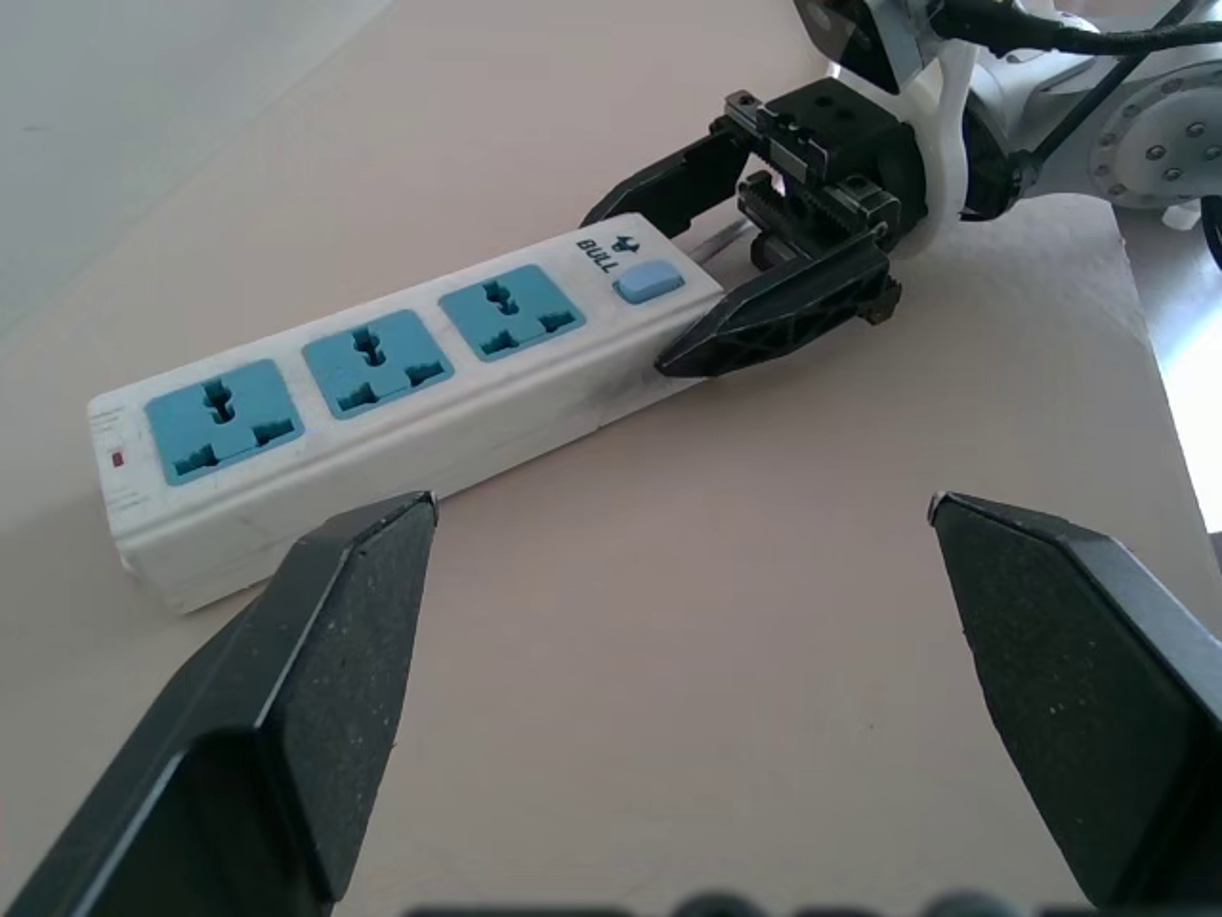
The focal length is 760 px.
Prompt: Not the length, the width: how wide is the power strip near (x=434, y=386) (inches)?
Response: ~2.4 in

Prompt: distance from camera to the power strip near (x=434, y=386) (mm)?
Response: ~205 mm

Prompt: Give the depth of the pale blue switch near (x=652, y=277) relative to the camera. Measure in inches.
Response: ~9.0 in

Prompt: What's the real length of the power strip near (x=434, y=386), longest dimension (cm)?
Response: ~17.3 cm

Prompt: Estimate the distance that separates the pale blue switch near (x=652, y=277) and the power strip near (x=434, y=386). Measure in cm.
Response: ~7.4 cm

